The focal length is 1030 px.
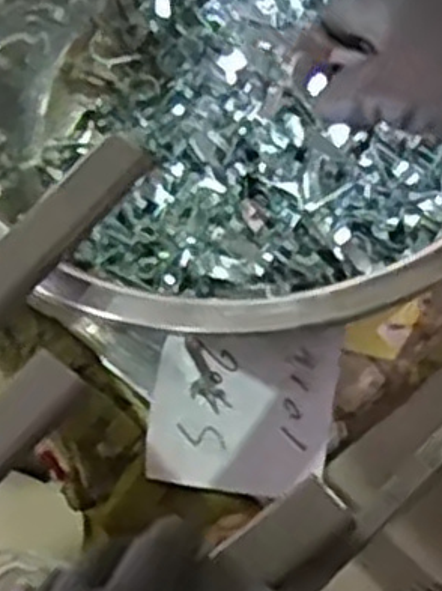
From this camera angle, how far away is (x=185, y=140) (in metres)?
0.621

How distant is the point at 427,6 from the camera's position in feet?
1.409

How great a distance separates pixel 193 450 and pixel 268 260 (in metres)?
0.113

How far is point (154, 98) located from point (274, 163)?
132 mm

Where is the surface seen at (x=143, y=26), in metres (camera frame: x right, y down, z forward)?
(-0.052, -0.183, 0.713)

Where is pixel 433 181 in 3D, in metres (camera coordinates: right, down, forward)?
(0.123, -0.066, 0.591)

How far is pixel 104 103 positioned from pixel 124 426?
231 millimetres

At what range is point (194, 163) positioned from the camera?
61.5 cm

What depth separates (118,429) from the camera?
584 millimetres

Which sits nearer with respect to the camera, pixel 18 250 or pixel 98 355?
pixel 18 250

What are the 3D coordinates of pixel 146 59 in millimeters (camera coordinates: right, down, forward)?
(-50, -159, 708)

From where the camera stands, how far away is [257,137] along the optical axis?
0.609 metres

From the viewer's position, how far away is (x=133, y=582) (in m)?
0.364

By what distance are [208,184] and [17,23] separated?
0.219 meters

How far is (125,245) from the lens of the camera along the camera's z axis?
60.6 cm

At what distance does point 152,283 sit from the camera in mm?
586

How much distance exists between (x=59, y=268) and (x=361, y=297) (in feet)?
0.493

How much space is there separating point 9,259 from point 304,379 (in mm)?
176

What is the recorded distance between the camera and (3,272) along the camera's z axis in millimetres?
521
